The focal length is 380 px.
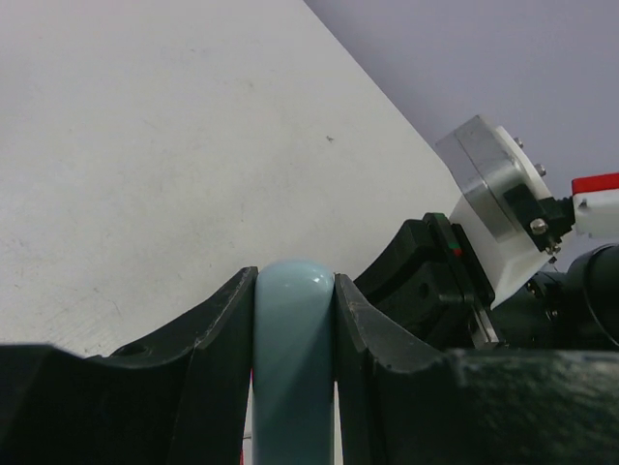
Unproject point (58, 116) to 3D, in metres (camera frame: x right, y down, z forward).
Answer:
(-0.276, -0.133, 0.417)

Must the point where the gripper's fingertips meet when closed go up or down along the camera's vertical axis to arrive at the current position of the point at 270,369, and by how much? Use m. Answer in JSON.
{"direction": "down", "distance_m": 0.025}

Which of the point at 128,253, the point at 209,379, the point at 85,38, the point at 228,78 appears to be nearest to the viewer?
the point at 209,379

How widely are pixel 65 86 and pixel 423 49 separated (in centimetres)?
54.1

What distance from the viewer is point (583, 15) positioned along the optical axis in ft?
1.627

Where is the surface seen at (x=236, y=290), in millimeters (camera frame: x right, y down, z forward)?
(-22, 17, 119)

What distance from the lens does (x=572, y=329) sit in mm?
197

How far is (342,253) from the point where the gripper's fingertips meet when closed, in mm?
367

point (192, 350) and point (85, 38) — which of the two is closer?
point (192, 350)

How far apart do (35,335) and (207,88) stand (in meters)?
0.361

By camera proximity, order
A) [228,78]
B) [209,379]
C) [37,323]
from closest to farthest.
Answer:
[209,379], [37,323], [228,78]

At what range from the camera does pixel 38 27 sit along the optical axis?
17.59 inches

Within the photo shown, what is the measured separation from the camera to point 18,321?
0.334m

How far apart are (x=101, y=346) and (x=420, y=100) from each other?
2.085 feet

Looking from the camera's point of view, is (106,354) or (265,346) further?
(106,354)

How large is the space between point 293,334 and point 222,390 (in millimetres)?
35

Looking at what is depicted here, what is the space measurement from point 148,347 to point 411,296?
136mm

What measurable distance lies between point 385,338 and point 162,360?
0.046m

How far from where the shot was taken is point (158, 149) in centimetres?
45.4

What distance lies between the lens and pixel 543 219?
13.7 cm

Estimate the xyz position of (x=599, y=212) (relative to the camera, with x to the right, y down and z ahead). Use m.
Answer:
(0.098, -0.008, 0.126)

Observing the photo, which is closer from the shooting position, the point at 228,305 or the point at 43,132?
the point at 228,305

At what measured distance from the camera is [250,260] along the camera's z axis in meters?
0.451

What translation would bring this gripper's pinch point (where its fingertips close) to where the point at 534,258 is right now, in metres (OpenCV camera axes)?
(0.100, -0.008, 0.008)

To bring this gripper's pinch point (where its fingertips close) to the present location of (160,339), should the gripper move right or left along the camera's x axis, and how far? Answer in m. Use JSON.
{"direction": "left", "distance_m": 0.027}

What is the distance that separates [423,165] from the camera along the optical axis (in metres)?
0.657

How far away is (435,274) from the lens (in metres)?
0.175
